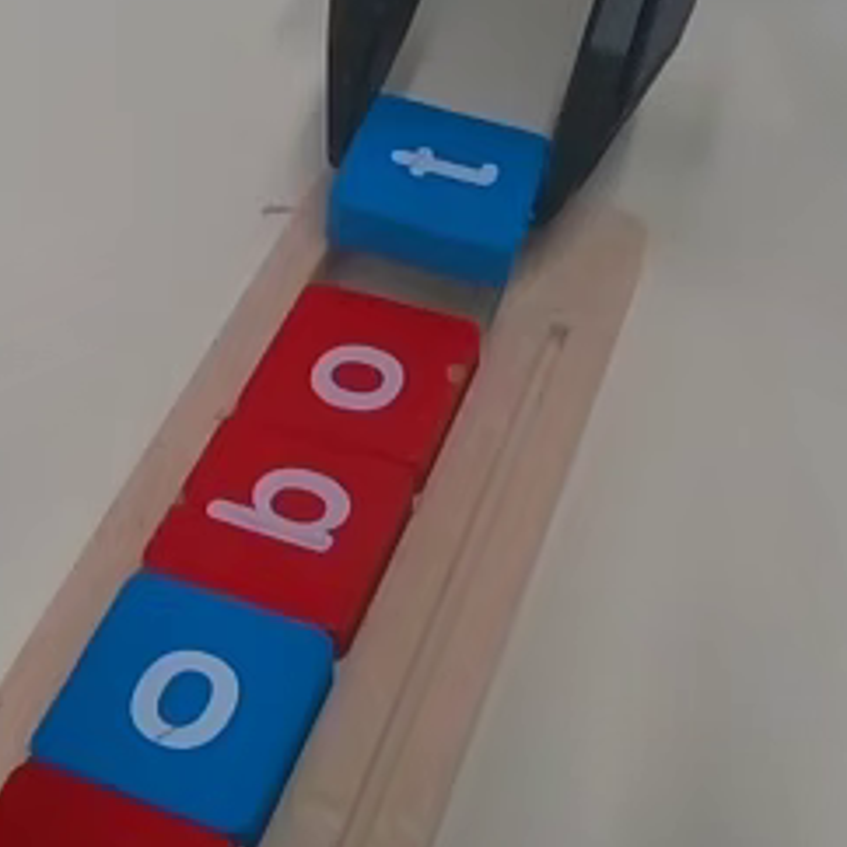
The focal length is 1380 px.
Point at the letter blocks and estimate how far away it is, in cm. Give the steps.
Pixel: (260, 635)
Endpoints: (85, 653), (297, 745)
Size in the image = √((297 − 85)² + (745 − 653)²) = 231 px
Physical size ≈ 3.0 cm
Distance = focal length × physical size ÷ size in the image = 1380 × 3.0 ÷ 231 = 17.9 cm
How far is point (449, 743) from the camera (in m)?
0.178
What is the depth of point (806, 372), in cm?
22.2
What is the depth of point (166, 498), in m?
0.204
